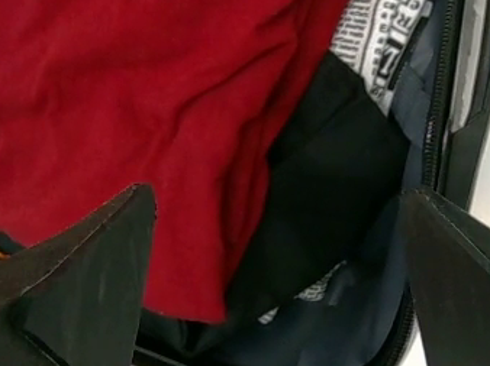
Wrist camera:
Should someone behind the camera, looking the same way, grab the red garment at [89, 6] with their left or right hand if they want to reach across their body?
right
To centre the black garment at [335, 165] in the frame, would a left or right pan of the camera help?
right
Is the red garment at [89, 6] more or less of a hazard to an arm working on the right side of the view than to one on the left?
less
